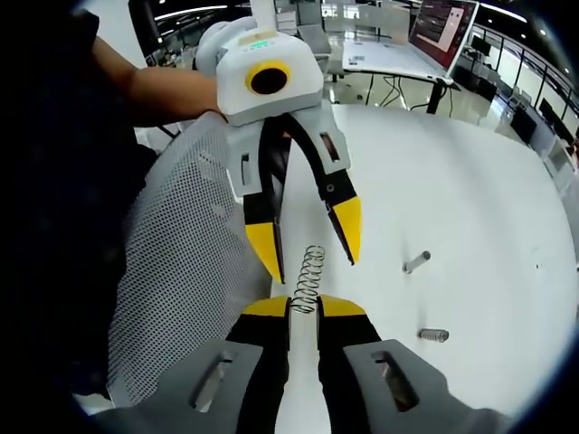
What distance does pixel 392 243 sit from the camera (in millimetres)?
247

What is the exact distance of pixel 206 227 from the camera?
0.20 metres

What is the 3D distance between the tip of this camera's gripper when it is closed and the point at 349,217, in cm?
6.8

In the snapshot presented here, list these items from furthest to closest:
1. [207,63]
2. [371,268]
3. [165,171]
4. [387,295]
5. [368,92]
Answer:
[368,92], [371,268], [387,295], [165,171], [207,63]

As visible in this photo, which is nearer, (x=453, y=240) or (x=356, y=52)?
(x=453, y=240)

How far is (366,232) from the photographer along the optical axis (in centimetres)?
26.2

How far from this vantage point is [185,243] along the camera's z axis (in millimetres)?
176

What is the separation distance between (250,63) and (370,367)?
0.15 metres

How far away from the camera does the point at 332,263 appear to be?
24.6cm

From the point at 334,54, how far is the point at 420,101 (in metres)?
1.25

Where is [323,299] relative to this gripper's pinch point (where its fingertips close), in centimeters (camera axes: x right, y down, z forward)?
(1.1, -1.1, -2.3)

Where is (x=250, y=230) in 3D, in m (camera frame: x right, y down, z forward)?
(-0.035, 0.013, 0.138)

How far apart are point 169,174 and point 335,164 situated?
6.37 inches

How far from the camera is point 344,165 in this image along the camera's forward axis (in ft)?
0.46

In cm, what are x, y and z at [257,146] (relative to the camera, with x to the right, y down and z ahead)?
(-3.1, -5.1, 14.0)

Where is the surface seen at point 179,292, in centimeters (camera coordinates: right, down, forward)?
(-12.1, 8.3, 15.8)

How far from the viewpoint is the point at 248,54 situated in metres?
0.08

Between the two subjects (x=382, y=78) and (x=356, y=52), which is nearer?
(x=356, y=52)

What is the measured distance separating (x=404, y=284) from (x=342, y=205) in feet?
0.56

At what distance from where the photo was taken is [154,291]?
13.4cm

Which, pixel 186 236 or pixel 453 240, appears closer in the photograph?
pixel 186 236

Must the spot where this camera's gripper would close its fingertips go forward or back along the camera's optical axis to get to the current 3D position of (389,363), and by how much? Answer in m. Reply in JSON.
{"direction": "back", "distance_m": 0.082}

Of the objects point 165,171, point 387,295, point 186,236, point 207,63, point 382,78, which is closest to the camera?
point 207,63

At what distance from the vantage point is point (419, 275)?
0.22 metres

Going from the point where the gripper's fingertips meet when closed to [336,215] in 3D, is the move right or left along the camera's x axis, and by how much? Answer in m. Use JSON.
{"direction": "right", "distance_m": 0.024}

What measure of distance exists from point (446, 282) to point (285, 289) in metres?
0.23

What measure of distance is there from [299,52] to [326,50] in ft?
7.20
